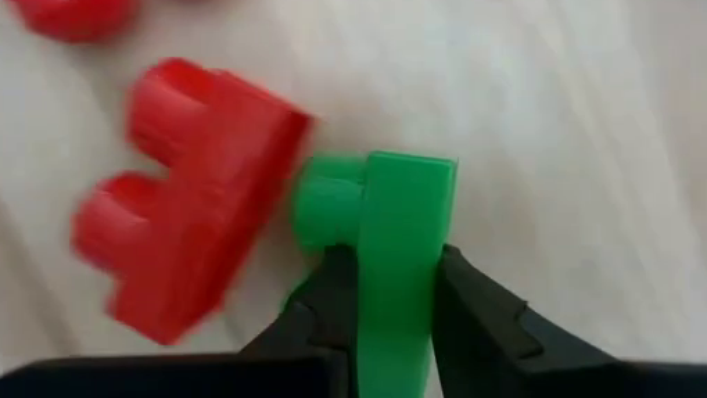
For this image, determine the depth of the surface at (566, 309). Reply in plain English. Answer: By my estimate, the surface at (566, 309) is 13.9cm from the camera.
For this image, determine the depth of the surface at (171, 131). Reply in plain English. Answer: By my estimate, the surface at (171, 131) is 9.8cm from the camera.
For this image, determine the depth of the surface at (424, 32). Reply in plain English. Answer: By my estimate, the surface at (424, 32) is 12.4cm from the camera.
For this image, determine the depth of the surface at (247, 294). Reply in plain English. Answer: By my estimate, the surface at (247, 294) is 13.4cm from the camera.
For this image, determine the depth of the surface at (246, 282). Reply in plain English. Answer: By my estimate, the surface at (246, 282) is 13.3cm from the camera.
